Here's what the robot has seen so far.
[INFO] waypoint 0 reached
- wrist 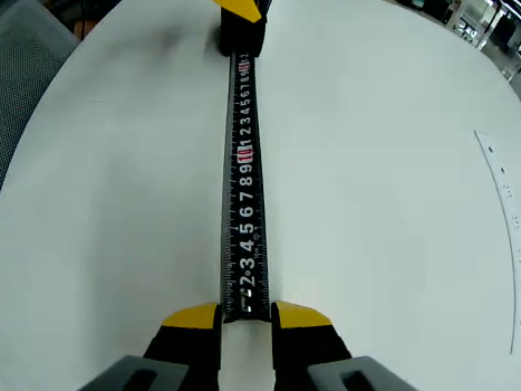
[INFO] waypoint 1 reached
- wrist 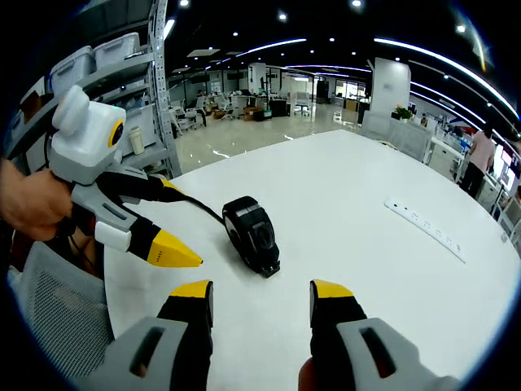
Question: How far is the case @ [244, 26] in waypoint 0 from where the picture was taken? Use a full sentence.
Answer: Relative to the camera, the case @ [244, 26] in waypoint 0 sits at a depth of 18.0 centimetres.

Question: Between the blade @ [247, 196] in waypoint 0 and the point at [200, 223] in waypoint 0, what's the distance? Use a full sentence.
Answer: In the real scene, the blade @ [247, 196] in waypoint 0 and the point at [200, 223] in waypoint 0 are separated by 3.5 centimetres, point to point.

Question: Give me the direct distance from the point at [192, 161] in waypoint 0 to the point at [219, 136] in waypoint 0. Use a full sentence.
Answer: The Euclidean distance from the point at [192, 161] in waypoint 0 to the point at [219, 136] in waypoint 0 measures 2.8 centimetres.

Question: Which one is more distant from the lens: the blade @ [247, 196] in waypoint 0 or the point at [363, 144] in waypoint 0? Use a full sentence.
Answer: Comparing how far the blade @ [247, 196] in waypoint 0 and the point at [363, 144] in waypoint 0 are from the camera, the farther is the point at [363, 144] in waypoint 0.

